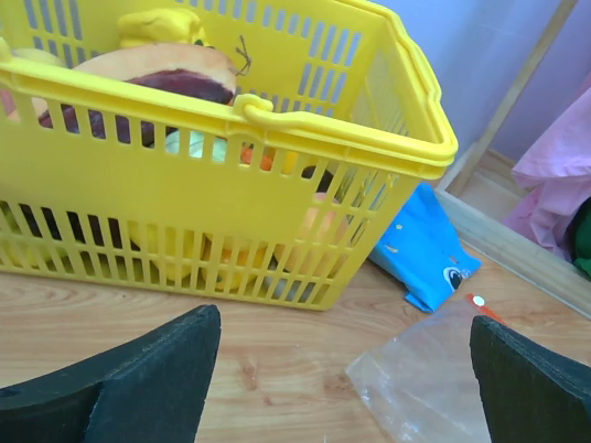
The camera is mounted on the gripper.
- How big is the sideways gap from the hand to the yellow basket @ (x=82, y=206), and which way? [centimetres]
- Left: 20.9 centimetres.
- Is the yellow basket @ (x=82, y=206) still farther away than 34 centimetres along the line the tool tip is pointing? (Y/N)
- N.
